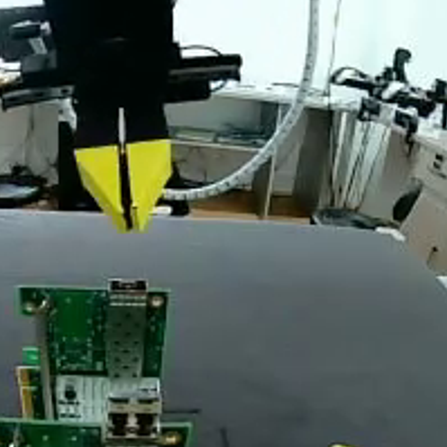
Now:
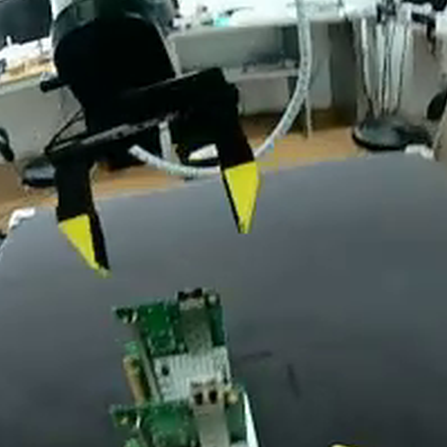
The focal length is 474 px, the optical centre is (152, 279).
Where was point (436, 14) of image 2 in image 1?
[420, 118]
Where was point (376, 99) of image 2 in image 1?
[339, 193]
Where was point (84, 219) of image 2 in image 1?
moved
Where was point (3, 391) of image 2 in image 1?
out of view
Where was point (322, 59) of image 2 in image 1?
[294, 144]
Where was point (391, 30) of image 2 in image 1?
[371, 128]
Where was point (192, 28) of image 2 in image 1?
hidden
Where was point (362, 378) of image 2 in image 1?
out of view
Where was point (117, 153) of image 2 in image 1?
moved
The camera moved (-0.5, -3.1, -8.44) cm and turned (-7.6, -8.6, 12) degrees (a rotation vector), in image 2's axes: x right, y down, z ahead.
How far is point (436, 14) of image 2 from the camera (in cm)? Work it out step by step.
Match in image 1: (420, 118)
Lens distortion: too large to triangulate
Depth ≈ 158.0 cm
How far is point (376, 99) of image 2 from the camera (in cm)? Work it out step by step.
Match in image 1: (339, 193)
Lens distortion: too large to triangulate
Depth ≈ 231.8 cm
